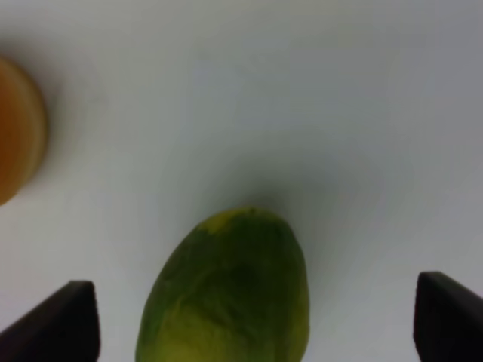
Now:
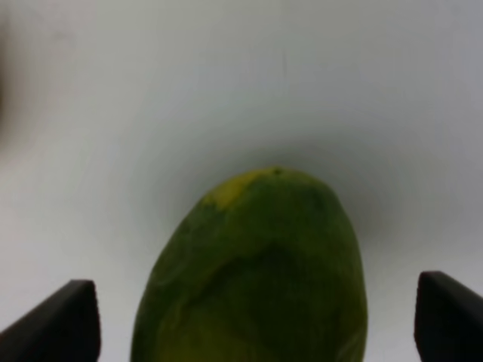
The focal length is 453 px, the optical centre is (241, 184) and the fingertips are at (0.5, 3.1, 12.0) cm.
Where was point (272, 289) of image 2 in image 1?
[239, 292]
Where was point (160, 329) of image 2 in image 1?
[164, 317]
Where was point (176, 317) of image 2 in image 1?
[177, 308]
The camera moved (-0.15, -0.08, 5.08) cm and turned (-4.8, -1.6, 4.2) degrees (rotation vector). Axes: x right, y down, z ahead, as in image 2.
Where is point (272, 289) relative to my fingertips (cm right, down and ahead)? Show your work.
In image 1: (239, 292)
Lens distortion: small
Corrected for the turn = (239, 292) rotated by (4.8, 1.6, -4.2) degrees = (258, 252)
Shift in y = 252 − 289 = -37 px
Pixels from centre = 252 − 184 = 68 px
Depth = (focal length × move down − pixels from centre × move ahead) ÷ shift = (453 × (-0.08) − 68 × 5.08) ÷ (-37) = (-36.24 − 345.44) ÷ (-37) = -381.68 ÷ (-37) = 10.3 cm
Right of the camera = (x − centre x) × depth ÷ focal length = (272 − 241) × 10.3 ÷ 453 = 0.7 cm
Down from the camera = (y − centre y) × depth ÷ focal length = (289 − 184) × 10.3 ÷ 453 = 2.4 cm
Offset = (right, down, depth) − fingertips = (0.7, 2.4, 10.3) − (0.5, 3.1, 12.0) = (0.2, -0.7, -1.7) cm
Between the fingers? maybe
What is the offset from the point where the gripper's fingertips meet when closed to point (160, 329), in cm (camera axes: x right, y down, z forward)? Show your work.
In image 1: (164, 317)
Lens distortion: small
Corrected for the turn = (164, 317) rotated by (4.8, 1.6, -4.2) degrees = (187, 281)
Shift in y = 281 − 329 = -48 px
Pixels from centre = 281 − 184 = 97 px
Depth = (focal length × move down − pixels from centre × move ahead) ÷ shift = (453 × (-0.08) − 97 × 5.08) ÷ (-48) = (-36.24 − 492.76) ÷ (-48) = -529 ÷ (-48) = 11.0 cm
Right of the camera = (x − centre x) × depth ÷ focal length = (160 − 241) × 11.0 ÷ 453 = -2.0 cm
Down from the camera = (y − centre y) × depth ÷ focal length = (329 − 184) × 11.0 ÷ 453 = 3.5 cm
Offset = (right, down, depth) − fingertips = (-2.0, 3.5, 11.0) − (0.5, 3.1, 12.0) = (-2.5, 0.4, -1.0) cm
Between the fingers? maybe
